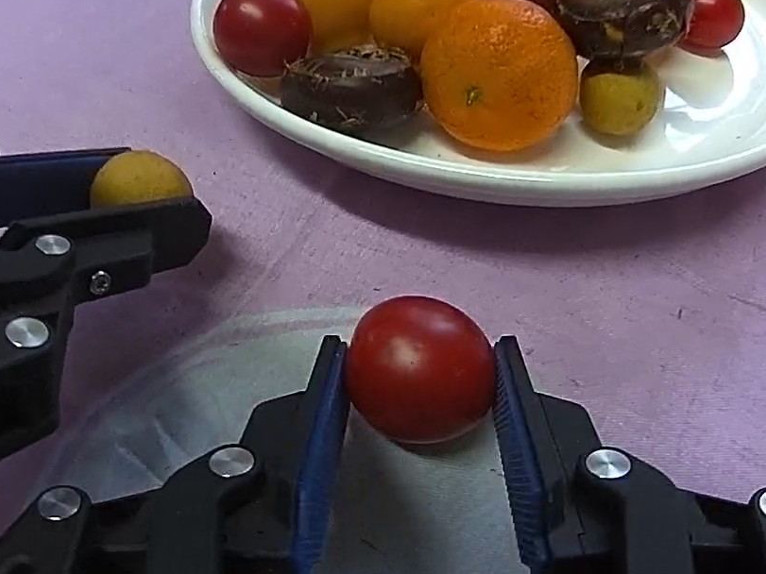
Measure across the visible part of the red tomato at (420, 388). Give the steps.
Physical size ≈ 3.2 cm
Opposite edges: (420, 296), (420, 447)
Size in the image = 447 − 296 = 151 px
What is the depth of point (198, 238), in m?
0.139
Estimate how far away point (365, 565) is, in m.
0.110
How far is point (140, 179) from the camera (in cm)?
13.3
